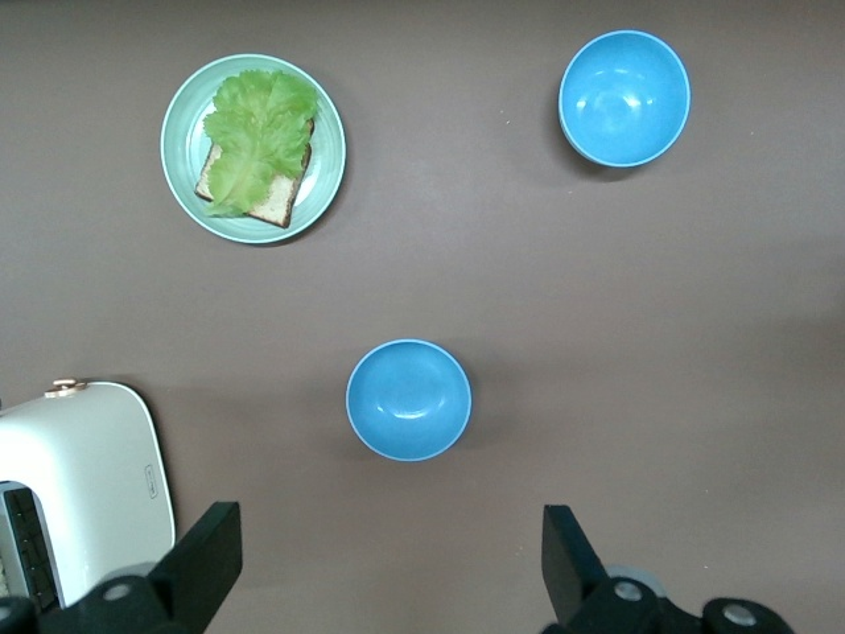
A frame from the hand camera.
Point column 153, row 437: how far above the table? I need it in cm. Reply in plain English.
Point column 153, row 437 is 1.8 cm above the table.
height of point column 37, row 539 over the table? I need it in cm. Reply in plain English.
Relative to the table, the height of point column 37, row 539 is 14.3 cm.
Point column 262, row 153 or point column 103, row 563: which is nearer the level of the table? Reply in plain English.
The one that's lower is point column 262, row 153.
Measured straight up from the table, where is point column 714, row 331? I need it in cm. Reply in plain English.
Point column 714, row 331 is 0.0 cm above the table.
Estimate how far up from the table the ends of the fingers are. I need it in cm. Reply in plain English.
To bring its tips level with the table, the hand must descend 43.0 cm.
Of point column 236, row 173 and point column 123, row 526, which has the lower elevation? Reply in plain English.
Of point column 236, row 173 and point column 123, row 526, point column 236, row 173 is lower.
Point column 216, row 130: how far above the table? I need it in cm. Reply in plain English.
Relative to the table, the height of point column 216, row 130 is 3.7 cm.
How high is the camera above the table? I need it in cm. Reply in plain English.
The camera is 58.5 cm above the table.
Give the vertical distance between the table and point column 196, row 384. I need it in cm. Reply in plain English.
Relative to the table, the height of point column 196, row 384 is 0.0 cm.
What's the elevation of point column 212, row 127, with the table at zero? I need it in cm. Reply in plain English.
Point column 212, row 127 is 3.6 cm above the table.
